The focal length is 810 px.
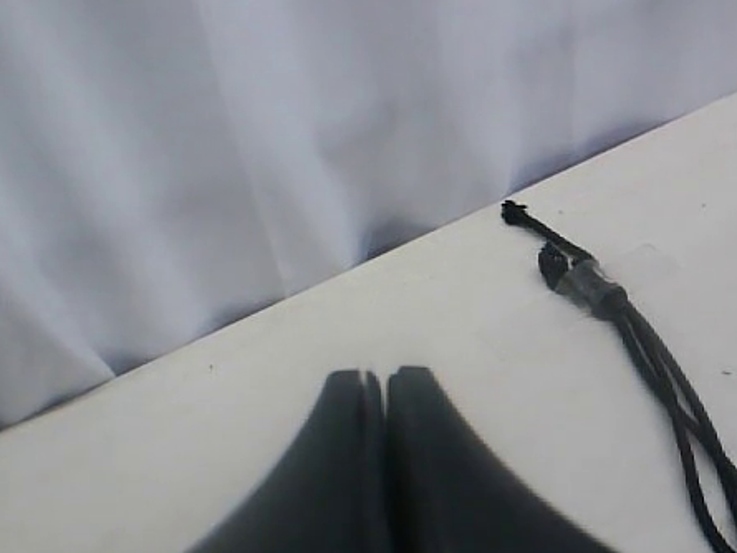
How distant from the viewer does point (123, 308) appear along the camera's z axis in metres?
0.546

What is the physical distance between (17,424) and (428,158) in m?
0.336

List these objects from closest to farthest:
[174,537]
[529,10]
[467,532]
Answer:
[467,532], [174,537], [529,10]

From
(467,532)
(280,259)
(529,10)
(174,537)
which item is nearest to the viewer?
(467,532)

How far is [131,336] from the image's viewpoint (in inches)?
22.23

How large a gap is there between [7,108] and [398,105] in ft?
0.781

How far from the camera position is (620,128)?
65.6 cm

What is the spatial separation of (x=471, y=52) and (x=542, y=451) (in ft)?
0.855

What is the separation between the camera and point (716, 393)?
480 mm

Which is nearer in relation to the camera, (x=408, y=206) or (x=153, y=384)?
(x=153, y=384)

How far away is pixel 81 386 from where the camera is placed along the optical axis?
56.5cm

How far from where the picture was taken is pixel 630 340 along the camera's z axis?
0.513 m

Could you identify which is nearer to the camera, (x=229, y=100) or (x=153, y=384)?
(x=229, y=100)

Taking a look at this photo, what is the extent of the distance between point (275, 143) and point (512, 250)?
19.3 cm

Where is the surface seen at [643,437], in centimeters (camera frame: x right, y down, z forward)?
(15.7, 9.2, 46.9)

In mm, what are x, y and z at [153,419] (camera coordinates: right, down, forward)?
(-141, 94, 542)

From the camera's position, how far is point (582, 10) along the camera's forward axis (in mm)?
560

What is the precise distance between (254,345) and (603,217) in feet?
0.888

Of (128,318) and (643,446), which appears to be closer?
(643,446)

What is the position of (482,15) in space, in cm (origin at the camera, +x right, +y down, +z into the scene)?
(7.4, -16.9, 52.4)

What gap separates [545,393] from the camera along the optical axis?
502 millimetres

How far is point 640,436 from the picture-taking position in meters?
0.470

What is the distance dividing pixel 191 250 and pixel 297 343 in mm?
96
